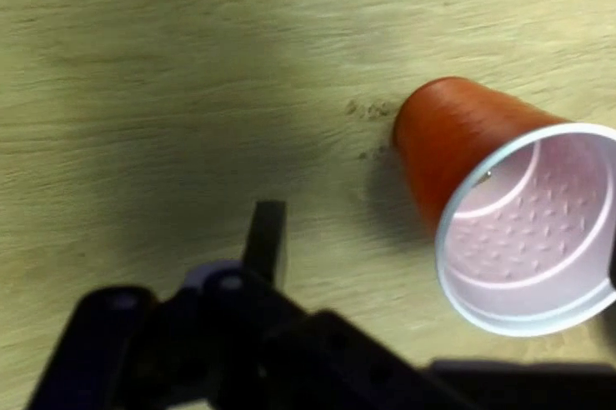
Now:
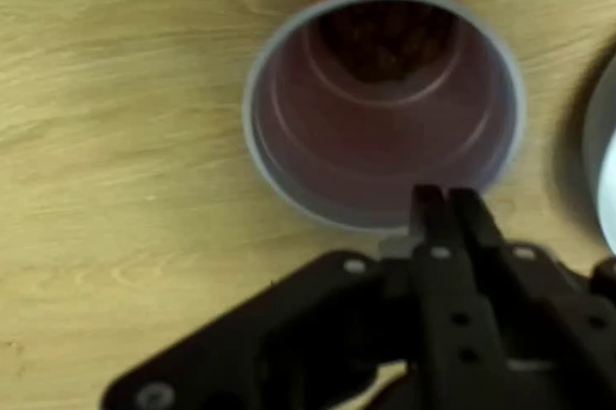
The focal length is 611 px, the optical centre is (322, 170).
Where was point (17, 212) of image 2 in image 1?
hidden
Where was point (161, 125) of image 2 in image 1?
hidden
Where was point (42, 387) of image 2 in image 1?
out of view
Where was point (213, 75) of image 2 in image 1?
[318, 254]
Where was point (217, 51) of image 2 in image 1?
[325, 234]
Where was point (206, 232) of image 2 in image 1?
hidden
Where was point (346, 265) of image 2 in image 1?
on the gripper
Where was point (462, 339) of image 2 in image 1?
on the gripper
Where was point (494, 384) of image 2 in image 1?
on the gripper
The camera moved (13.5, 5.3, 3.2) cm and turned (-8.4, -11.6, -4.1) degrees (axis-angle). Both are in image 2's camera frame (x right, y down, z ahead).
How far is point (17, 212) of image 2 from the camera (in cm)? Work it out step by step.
In image 1: hidden, so can't triangulate
Estimated depth: about 40.8 cm
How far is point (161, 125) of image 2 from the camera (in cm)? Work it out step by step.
In image 1: hidden, so can't triangulate
Estimated depth: about 36.8 cm
